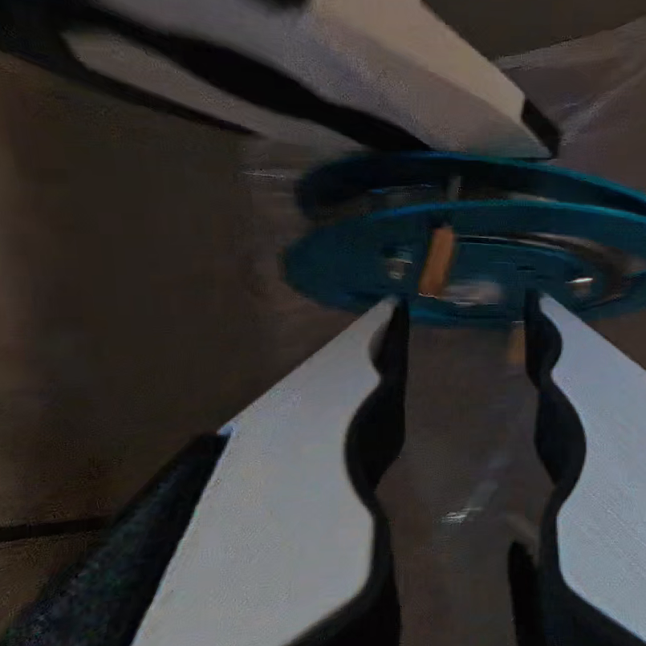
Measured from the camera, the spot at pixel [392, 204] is 145 millimetres away.
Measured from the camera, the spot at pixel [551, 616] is 68 millimetres away.
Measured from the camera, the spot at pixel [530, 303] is 135 millimetres away.
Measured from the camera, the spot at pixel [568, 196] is 133 millimetres away.
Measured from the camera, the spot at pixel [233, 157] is 294 millimetres away.
